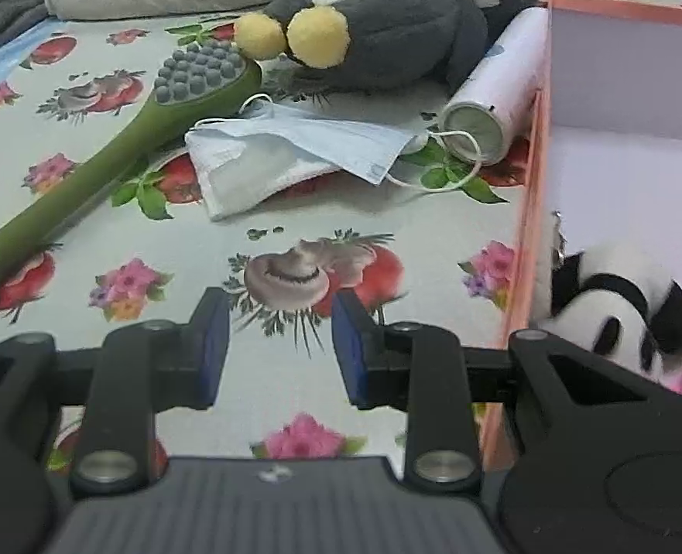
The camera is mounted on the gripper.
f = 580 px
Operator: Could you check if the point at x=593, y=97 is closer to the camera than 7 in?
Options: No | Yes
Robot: No
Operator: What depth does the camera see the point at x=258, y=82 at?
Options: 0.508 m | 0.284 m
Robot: 0.508 m
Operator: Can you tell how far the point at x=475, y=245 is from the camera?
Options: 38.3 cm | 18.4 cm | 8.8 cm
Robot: 38.3 cm
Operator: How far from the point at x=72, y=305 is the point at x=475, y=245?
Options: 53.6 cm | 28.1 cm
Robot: 28.1 cm
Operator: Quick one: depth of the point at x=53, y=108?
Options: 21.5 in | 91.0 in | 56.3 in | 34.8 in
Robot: 21.5 in
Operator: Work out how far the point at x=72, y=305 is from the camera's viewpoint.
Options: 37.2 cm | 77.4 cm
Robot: 37.2 cm
